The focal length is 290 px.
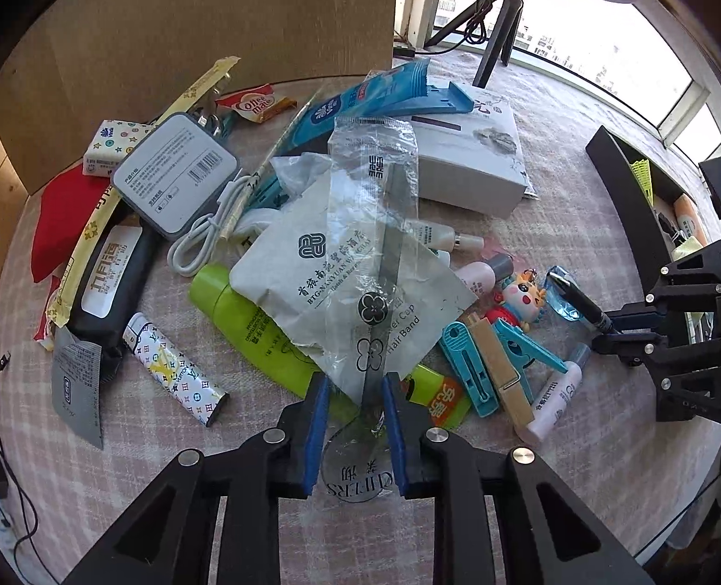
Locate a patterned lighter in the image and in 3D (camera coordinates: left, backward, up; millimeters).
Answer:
(174, 371), at (98, -123, -40)

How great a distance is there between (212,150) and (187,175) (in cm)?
2.4

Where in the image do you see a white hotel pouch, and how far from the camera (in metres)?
(314,279), 0.116 metres

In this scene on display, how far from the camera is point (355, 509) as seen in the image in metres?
0.114

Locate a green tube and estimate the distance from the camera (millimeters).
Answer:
(250, 325), 124 millimeters

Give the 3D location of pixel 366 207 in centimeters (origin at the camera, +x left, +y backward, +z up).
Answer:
(-0.3, -12.1, 3.7)

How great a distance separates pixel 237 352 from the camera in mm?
140

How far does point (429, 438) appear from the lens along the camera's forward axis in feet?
0.240

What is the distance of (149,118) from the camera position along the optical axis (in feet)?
0.691

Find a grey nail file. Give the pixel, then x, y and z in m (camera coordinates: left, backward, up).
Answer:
(384, 250), at (-0.010, -0.117, 0.017)

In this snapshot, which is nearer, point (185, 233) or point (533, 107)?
point (185, 233)

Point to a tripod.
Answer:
[495, 32]

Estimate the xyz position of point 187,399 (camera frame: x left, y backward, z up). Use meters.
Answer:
(0.088, -0.119, -0.053)

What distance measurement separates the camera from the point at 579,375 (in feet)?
0.419

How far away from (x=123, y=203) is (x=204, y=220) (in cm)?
8.2

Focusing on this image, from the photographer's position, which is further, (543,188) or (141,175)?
(543,188)

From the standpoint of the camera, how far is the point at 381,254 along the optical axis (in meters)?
0.117

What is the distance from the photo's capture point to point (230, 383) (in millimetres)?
134

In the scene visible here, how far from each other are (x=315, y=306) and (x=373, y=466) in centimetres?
7.5

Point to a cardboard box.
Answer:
(198, 37)

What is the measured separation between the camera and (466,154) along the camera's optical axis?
0.472ft

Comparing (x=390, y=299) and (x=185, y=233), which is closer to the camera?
(x=390, y=299)

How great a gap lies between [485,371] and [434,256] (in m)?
0.061
